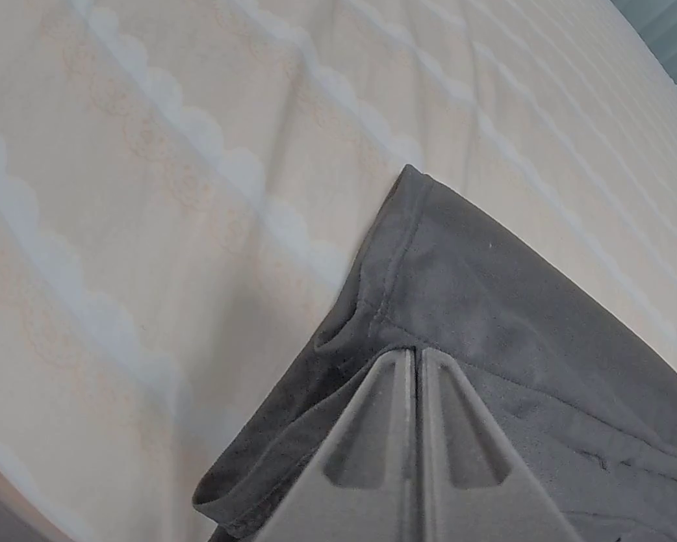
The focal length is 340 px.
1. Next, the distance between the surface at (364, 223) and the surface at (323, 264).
3 cm
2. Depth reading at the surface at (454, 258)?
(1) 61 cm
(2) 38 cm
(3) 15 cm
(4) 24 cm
3
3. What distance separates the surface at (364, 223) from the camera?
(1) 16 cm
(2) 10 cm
1
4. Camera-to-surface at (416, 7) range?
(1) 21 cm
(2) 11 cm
1
